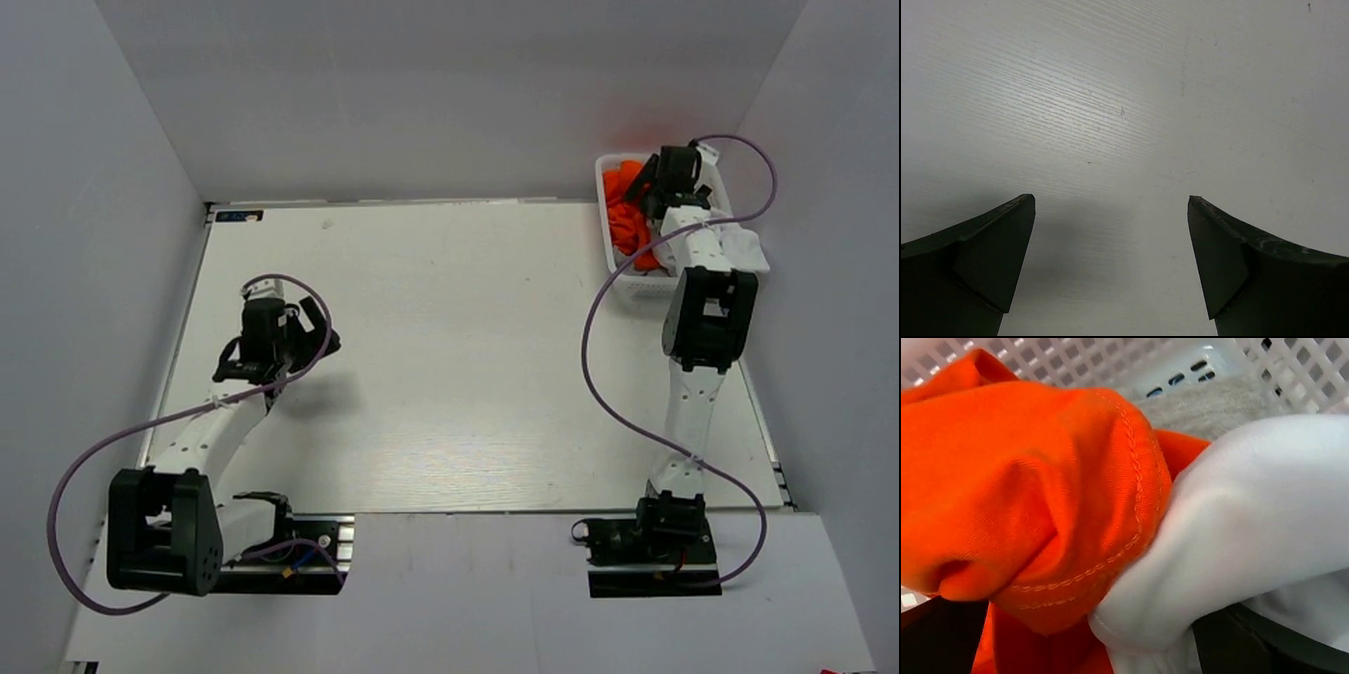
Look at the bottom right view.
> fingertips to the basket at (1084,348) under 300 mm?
yep
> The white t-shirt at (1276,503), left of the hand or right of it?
right
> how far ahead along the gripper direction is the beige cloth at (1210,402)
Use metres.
roughly 0.125 m
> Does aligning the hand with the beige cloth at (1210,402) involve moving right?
yep
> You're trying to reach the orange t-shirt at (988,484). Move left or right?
left
